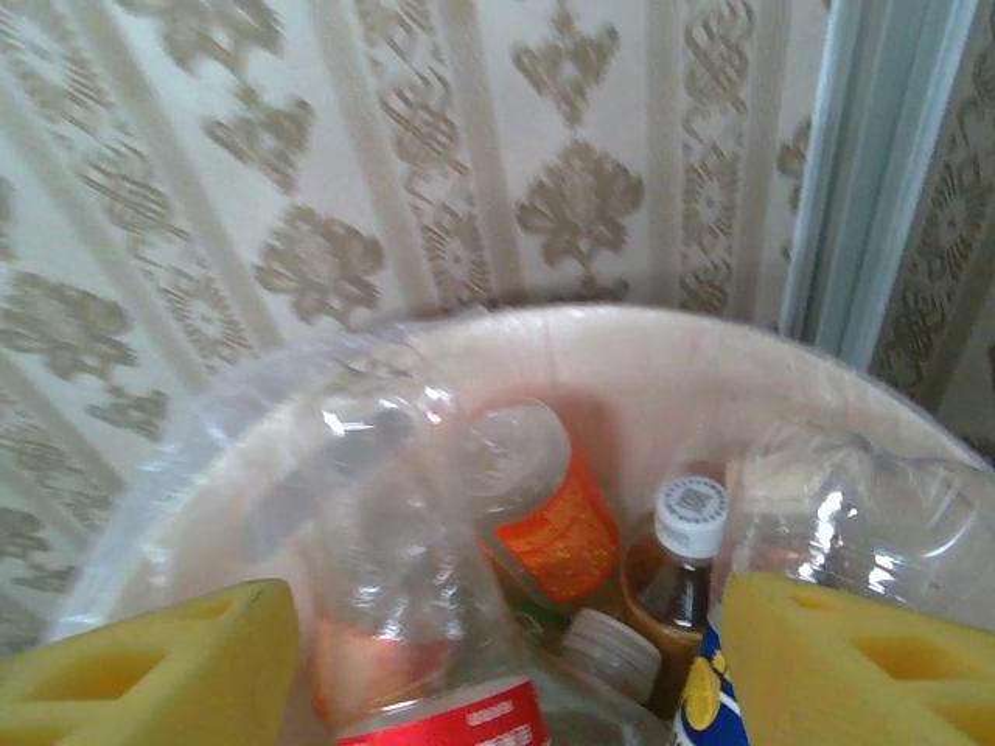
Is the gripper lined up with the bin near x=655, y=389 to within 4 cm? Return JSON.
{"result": false}

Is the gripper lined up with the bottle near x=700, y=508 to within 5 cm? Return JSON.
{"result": false}

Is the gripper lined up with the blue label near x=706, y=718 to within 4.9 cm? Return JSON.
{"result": false}

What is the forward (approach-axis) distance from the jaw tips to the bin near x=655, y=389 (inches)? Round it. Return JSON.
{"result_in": 7}

